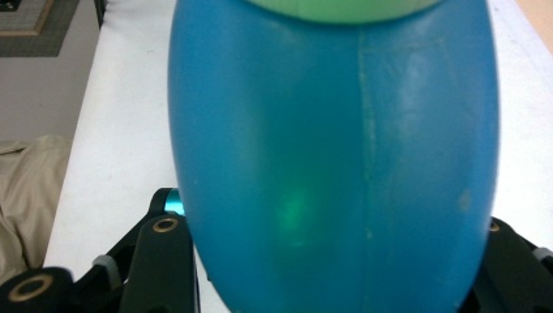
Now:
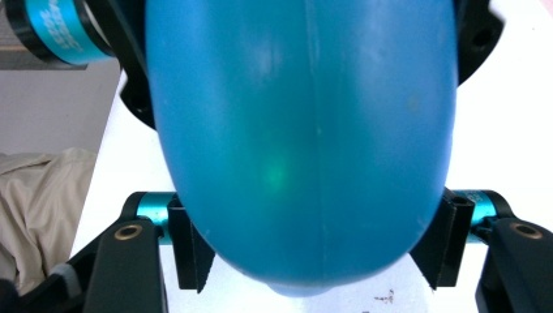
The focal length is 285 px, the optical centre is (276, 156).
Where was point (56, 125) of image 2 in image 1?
[29, 115]
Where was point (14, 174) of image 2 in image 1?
out of view
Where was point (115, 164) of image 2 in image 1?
[92, 148]
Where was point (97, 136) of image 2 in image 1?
[73, 125]
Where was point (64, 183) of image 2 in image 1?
[41, 170]
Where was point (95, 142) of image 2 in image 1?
[72, 132]
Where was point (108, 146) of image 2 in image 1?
[85, 130]
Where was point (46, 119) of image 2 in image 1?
[17, 108]
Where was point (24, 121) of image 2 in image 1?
out of view
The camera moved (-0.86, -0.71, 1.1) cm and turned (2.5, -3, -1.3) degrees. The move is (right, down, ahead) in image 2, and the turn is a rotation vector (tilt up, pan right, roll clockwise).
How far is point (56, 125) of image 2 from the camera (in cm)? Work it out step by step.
Match in image 1: (29, 115)
Lens distortion: small
Corrected for the turn = (29, 115) rotated by (-2.5, 3, 1.3) degrees = (56, 124)
Disparity in y = 124 - 125 = -1 px, too small to triangulate
Estimated depth: about 96.4 cm
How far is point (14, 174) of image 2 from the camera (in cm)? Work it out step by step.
Match in image 1: out of view, so can't triangulate
Estimated depth: about 35.2 cm
